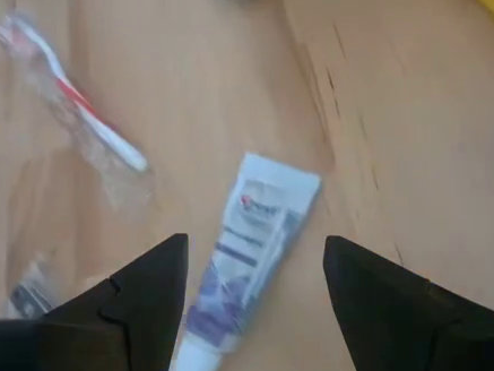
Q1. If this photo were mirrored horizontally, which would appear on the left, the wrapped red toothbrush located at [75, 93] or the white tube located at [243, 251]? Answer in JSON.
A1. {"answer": "the white tube"}

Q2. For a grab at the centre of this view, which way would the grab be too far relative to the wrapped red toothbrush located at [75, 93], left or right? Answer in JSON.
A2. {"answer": "right"}

